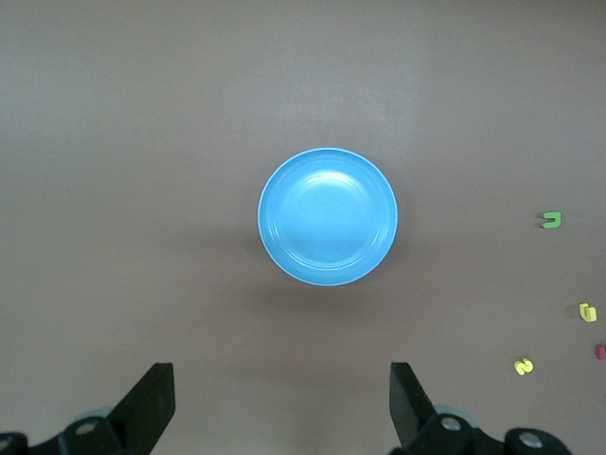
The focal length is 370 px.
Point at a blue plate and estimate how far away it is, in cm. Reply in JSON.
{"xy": [327, 204], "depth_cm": 53.4}
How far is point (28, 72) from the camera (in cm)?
52.6
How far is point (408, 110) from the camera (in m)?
0.51
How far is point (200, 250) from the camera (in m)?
0.56
